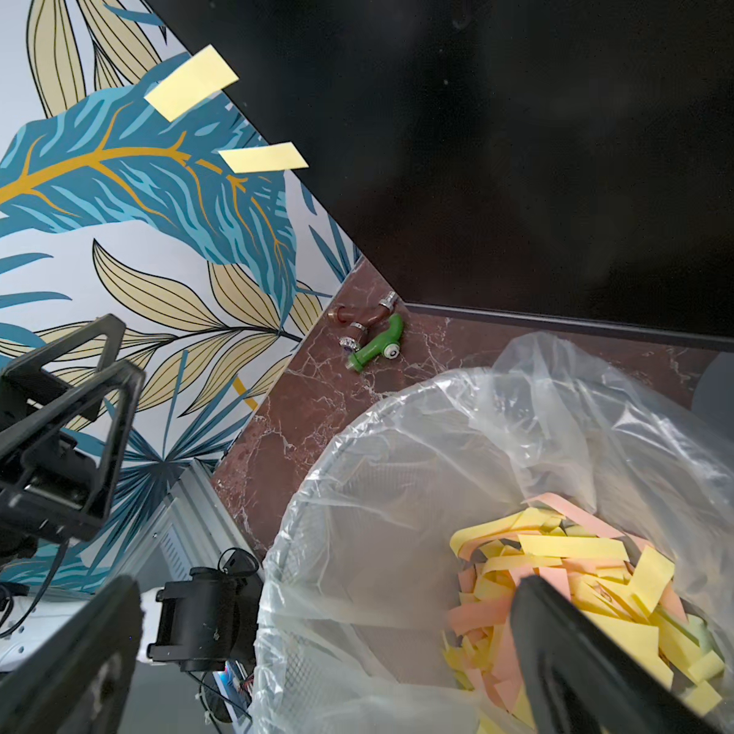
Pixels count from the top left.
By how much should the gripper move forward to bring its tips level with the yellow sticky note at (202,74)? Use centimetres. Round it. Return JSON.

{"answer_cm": 20}

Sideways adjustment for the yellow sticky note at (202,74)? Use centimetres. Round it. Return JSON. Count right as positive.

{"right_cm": -7}

